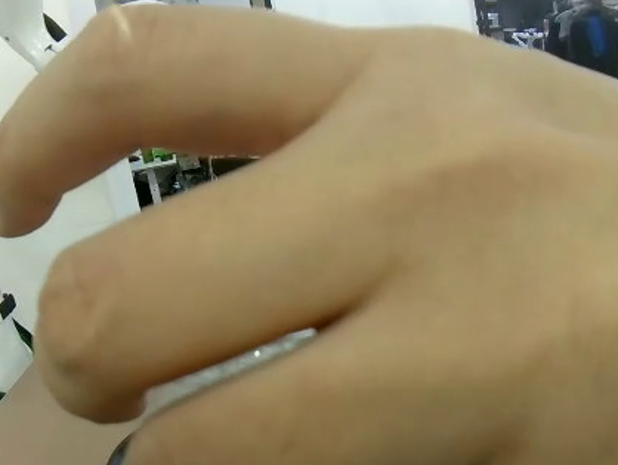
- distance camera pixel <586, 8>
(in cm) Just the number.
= 332.5
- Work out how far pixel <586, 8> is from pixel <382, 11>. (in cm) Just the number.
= 211.7
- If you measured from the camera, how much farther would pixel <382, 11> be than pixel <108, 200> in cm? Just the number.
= 45.3
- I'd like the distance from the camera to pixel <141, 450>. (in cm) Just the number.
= 5.8
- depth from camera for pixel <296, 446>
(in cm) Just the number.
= 5.4
